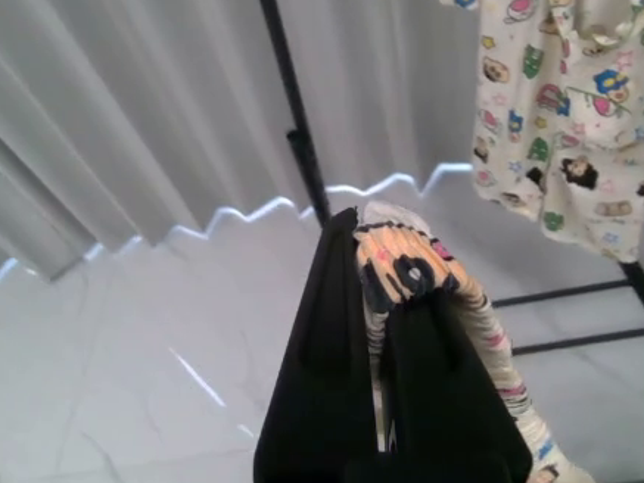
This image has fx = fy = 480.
Q1. I want to know how far point x=33, y=114 is from the camera.
A1. 1.27 m

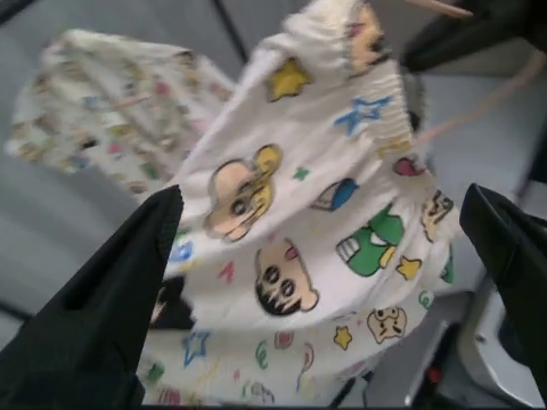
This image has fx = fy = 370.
Q2. I want to know how far point x=235, y=68 is from the camera.
A2. 1.53 m

